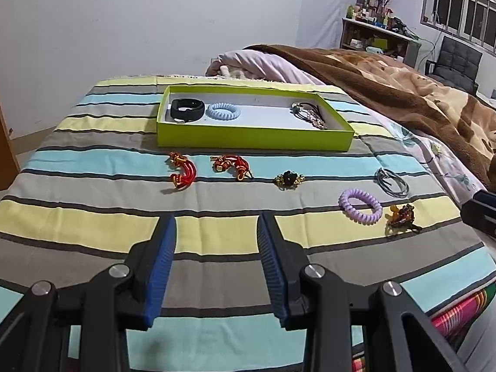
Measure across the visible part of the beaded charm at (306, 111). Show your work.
True size ≈ 6.4 cm
Edges: (292, 104), (324, 121)
Apparent size = √((324 - 292)² + (121 - 104)²) = 36 px
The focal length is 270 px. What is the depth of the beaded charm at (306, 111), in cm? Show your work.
Distance from the camera = focal length × true size / apparent size = 270 × 6.4 / 36 = 48.0 cm
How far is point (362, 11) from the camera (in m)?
2.082
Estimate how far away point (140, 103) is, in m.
0.456
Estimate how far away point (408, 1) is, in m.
1.802
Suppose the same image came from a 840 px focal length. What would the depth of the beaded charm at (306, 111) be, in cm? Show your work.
Distance from the camera = focal length × true size / apparent size = 840 × 6.4 / 36 = 149.3 cm
